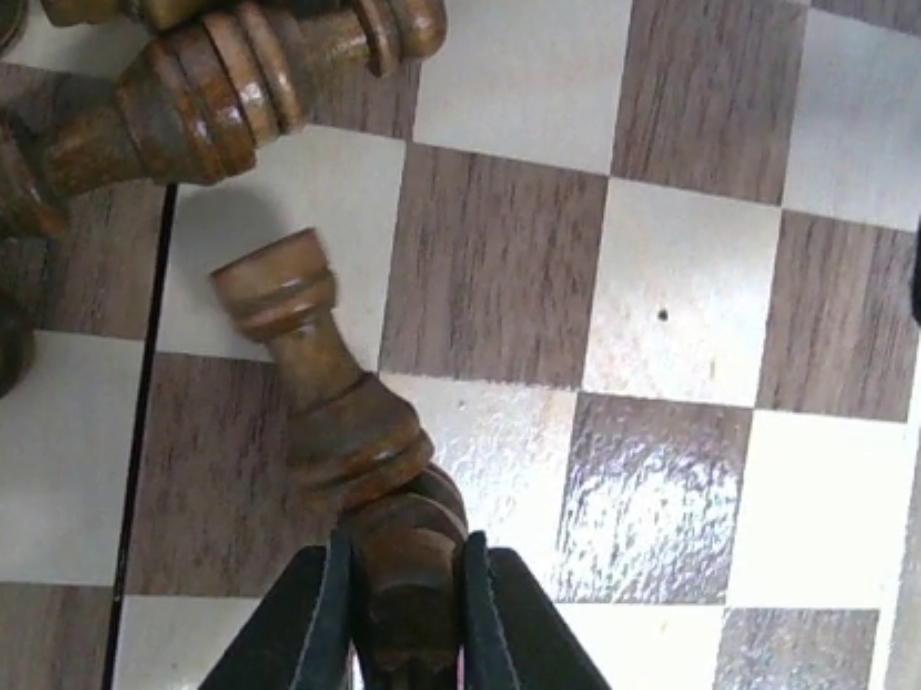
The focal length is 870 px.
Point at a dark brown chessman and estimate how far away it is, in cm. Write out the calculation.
Pixel: (360, 447)
Opposite edges: (308, 496), (431, 451)
Apparent size = sqrt((431 - 308)^2 + (496 - 451)^2) = 131 px
Physical size ≈ 1.5 cm
Distance = focal length * physical size / apparent size = 870 * 1.5 / 131 = 10.0 cm
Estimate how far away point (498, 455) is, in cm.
12.0
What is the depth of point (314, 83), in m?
0.098
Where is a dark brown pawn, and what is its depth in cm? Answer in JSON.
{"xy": [231, 80], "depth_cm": 9.3}
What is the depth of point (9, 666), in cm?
10.4
